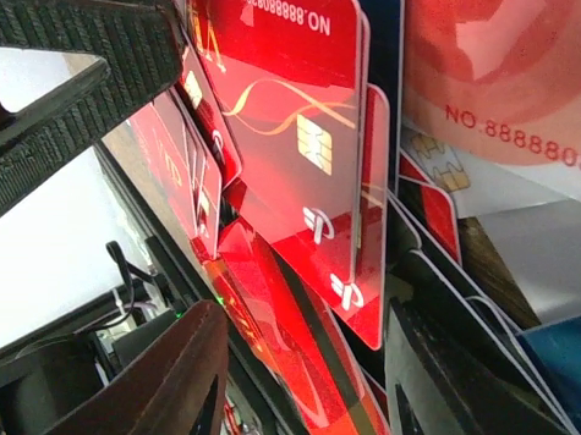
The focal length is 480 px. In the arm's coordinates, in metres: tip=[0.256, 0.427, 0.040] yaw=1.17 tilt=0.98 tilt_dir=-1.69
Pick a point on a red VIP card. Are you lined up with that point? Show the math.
Red VIP card: pixel (279, 39)
Where the gripper would land if lowered straight down: (343, 305)
Offset right in the picture ≈ -0.026 m
Offset up in the picture ≈ 0.050 m
Picture right, in the arm's axes = (cos(yaw), sin(yaw)) = (cos(1.17), sin(1.17)) = (0.390, 0.921)
Picture up, in the arm's axes = (-sin(yaw), cos(yaw)) = (-0.921, 0.390)
Move = offset right × picture right + offset up × picture up = -0.026 × (0.390, 0.921) + 0.050 × (-0.921, 0.390) = (-0.056, -0.004) m
New position = tip + move = (0.256, 0.427) + (-0.056, -0.004) = (0.200, 0.423) m
Distance to move = √((-0.056)² + (-0.004)²) = 0.056 m
Lined up (within 0.02 m)? 0.056 ≥ 0.02, so no
